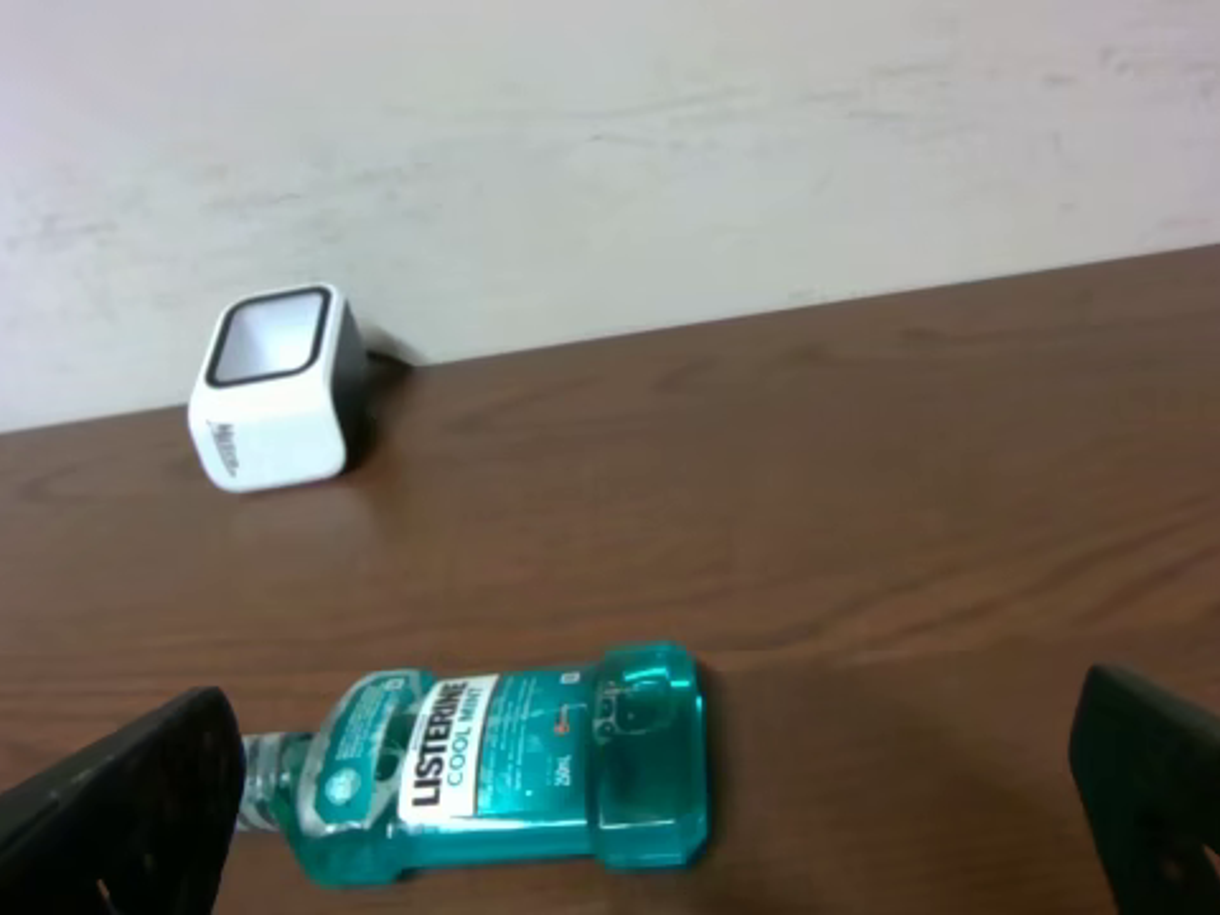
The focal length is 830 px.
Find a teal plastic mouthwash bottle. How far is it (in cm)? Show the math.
Position in the image: (529, 763)
Edge pixels: (466, 678), (477, 863)
Size in pixels = √((477 − 466)² + (863 − 678)²) = 185 px
True size ≈ 5.9 cm
Distance from the camera = focal length × true size / size in pixels = 830 × 5.9 / 185 = 26.5 cm
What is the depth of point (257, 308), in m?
0.526
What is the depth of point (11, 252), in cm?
57.6
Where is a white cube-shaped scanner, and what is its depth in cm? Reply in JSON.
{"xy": [280, 390], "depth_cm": 47.0}
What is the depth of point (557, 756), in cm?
25.1
